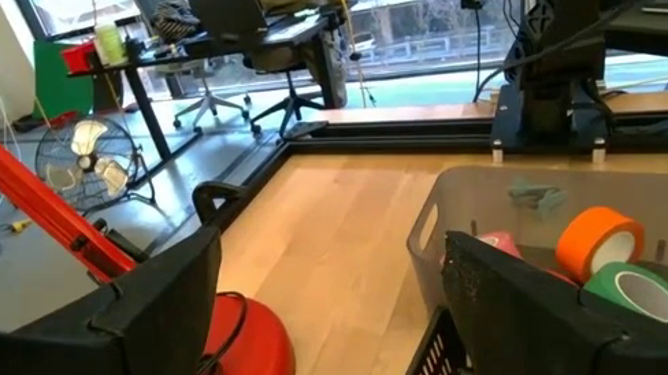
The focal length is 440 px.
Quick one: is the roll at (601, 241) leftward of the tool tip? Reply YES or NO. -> NO
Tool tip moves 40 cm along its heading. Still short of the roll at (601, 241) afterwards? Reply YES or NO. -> NO
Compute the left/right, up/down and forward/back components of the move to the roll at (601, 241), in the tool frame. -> 22.2 cm right, 10.4 cm down and 19.2 cm forward
